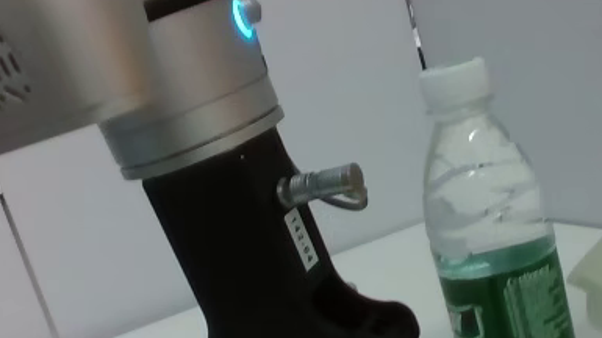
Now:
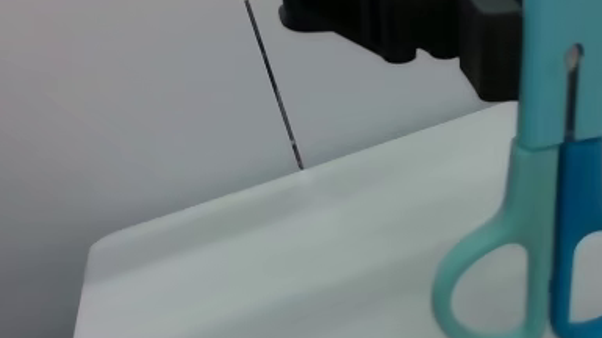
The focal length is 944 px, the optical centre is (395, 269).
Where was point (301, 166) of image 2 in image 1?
out of view
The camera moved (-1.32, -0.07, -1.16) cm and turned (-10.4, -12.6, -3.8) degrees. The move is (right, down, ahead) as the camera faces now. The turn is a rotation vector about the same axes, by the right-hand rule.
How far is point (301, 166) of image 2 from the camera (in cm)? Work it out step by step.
In image 1: out of view, so can't triangulate
Estimated depth ≈ 86.9 cm
